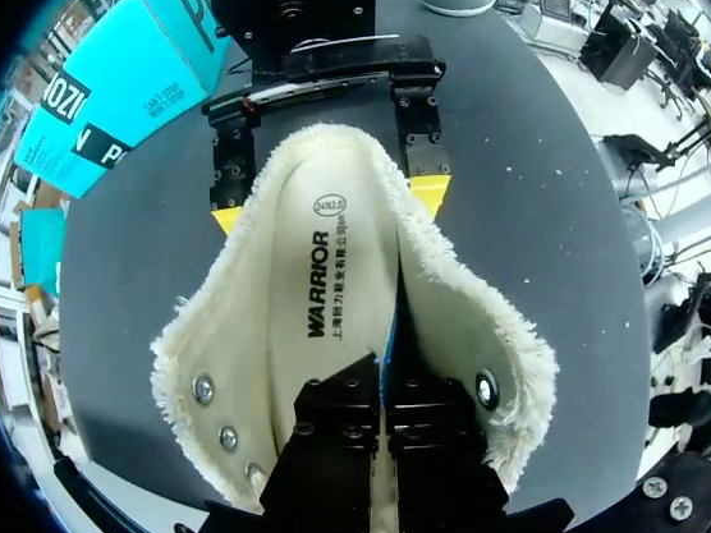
**depth from camera for the spot at (422, 105)
Answer in a sentence.**
The camera is separated from the spot at (422, 105) by 11.4 centimetres.

**Find out if the printed insole at (317, 317) is farther than 4 centimetres from the camera
(yes/no)**
yes

**Which is closer to where the photo was taken from, the spot at (587, 161) or the spot at (220, 81)? Answer in a sentence.**
Of the spot at (587, 161) and the spot at (220, 81), the camera is closer to the spot at (587, 161).

**Give me the depth of the spot at (564, 330). Answer in a sentence.**
The camera is separated from the spot at (564, 330) by 12.9 centimetres.

**What's the 3D distance the spot at (220, 81) to the spot at (422, 105)? Answer in a sentence.**
The distance of the spot at (220, 81) from the spot at (422, 105) is about 23.4 centimetres.

